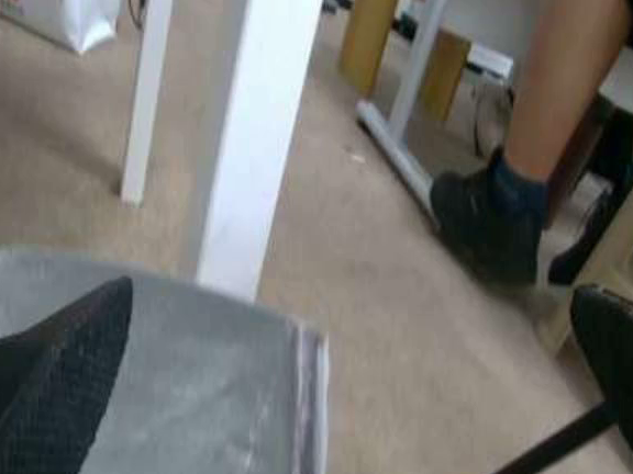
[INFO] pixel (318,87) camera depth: 160 cm
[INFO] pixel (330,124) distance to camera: 139 cm
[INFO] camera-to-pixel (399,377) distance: 69 cm
